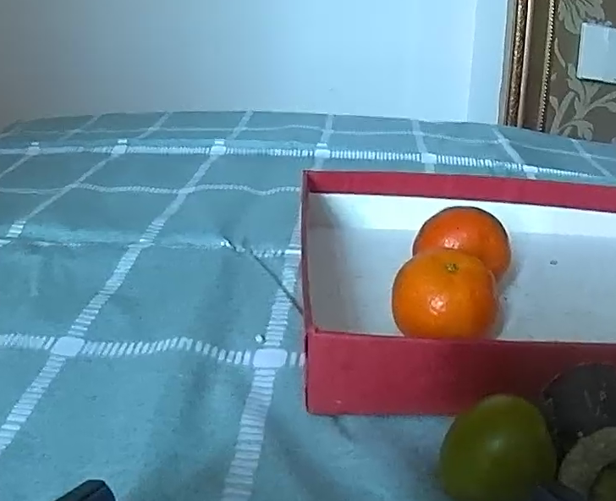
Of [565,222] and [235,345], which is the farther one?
[565,222]

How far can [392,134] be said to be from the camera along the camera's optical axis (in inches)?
24.20

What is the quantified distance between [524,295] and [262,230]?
154mm

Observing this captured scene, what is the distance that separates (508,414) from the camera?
0.549ft

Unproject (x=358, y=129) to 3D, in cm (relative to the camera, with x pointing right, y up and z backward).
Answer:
(5.0, 12.4, -63.3)

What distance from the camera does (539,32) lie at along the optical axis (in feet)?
2.725

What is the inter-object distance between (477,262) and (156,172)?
0.308 meters

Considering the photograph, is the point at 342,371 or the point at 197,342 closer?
the point at 342,371

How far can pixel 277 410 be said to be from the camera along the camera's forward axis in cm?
21.5

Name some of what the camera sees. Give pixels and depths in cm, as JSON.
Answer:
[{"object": "checked cloth", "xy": [5, 322], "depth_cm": 26.6}, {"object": "red tray", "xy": [596, 351], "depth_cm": 19.7}]

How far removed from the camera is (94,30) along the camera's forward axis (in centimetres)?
81.3

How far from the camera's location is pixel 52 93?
831 mm

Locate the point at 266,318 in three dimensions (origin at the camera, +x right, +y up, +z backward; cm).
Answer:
(-1.8, -3.0, -27.6)

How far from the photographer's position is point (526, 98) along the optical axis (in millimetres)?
867

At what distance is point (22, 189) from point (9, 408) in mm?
275

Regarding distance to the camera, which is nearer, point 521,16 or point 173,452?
point 173,452

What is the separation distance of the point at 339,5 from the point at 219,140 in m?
0.426

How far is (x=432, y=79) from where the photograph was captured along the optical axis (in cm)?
92.9
